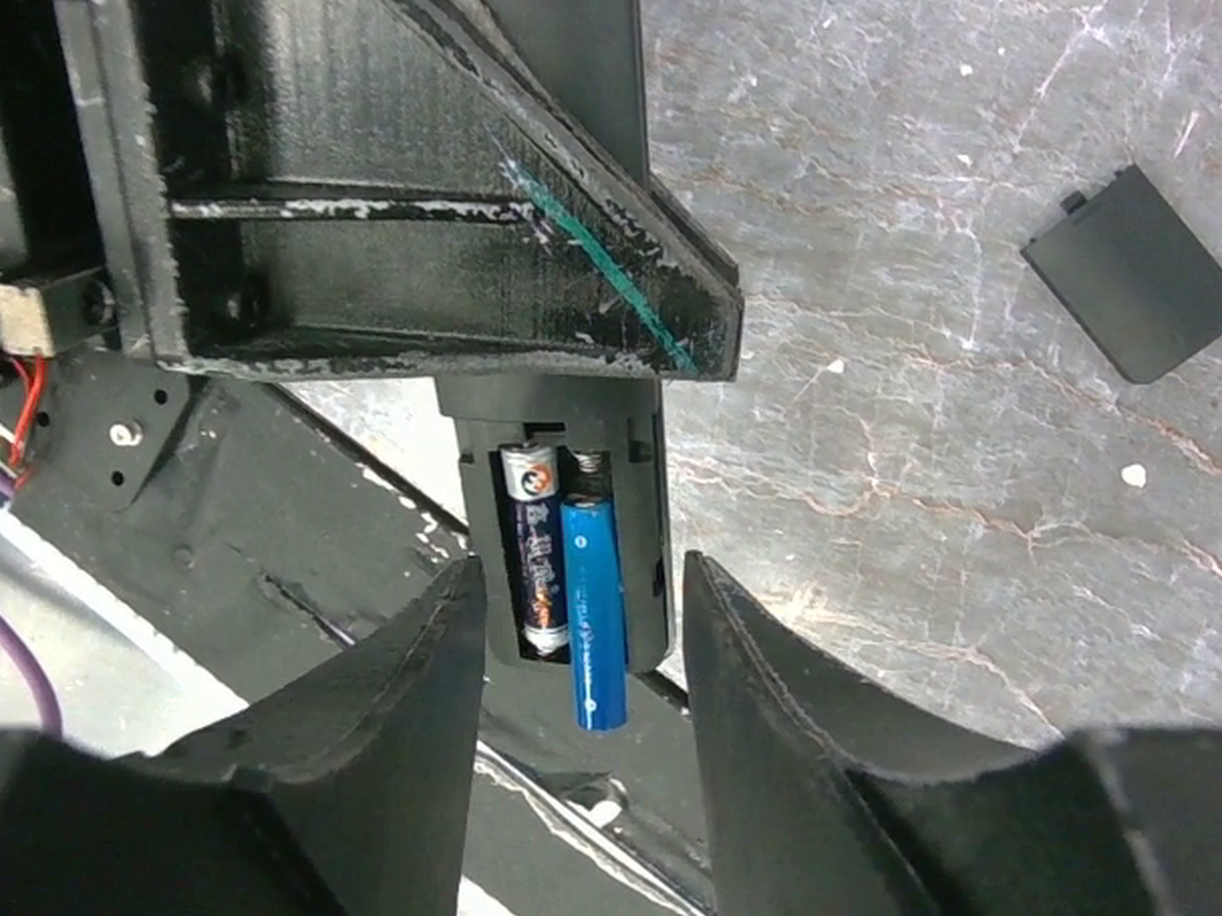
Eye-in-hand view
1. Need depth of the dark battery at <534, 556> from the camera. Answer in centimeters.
15.9
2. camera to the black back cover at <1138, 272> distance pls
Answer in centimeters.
25.8
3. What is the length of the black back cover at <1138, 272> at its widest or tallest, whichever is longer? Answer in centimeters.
6.0
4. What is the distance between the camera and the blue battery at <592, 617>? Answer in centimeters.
15.8
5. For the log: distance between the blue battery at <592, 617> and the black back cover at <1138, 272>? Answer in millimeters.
210
